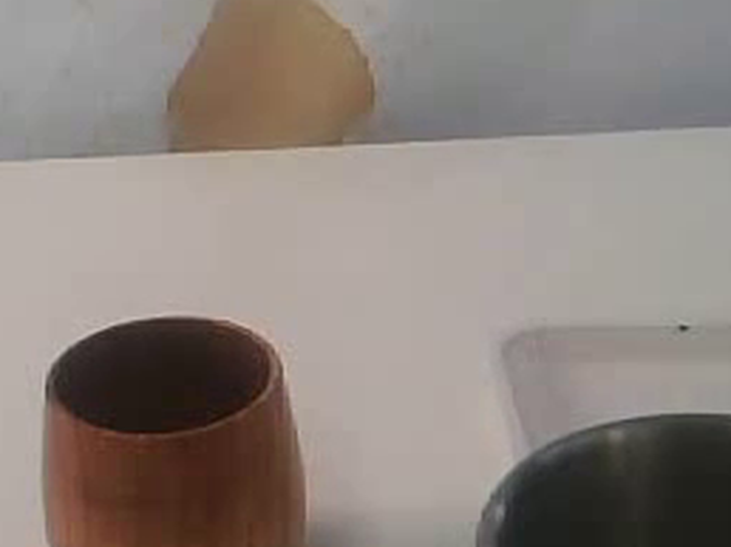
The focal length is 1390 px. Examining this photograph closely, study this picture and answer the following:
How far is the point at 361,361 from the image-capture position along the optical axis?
1.759 ft

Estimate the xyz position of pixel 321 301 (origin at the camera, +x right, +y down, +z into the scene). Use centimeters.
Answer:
(-1.8, 1.2, 57.7)

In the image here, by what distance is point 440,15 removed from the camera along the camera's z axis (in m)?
0.72

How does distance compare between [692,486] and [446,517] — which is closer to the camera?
[692,486]

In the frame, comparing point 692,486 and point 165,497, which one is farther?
point 165,497

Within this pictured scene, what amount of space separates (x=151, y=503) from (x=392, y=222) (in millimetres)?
306

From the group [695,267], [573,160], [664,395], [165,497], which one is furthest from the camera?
[573,160]

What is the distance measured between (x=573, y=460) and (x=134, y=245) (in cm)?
35.9

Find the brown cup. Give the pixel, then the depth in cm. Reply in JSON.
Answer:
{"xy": [168, 486], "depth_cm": 35.3}

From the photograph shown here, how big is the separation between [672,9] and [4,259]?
1.179ft

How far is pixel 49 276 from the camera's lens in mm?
594

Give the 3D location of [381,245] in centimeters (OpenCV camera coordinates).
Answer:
(0.7, -1.3, 62.2)

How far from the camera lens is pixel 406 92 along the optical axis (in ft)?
2.42

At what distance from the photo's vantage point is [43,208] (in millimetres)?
654

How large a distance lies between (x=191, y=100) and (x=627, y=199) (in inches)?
8.97

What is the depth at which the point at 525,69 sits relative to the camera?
0.74 m

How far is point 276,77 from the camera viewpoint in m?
0.72

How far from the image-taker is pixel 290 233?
63.1 cm
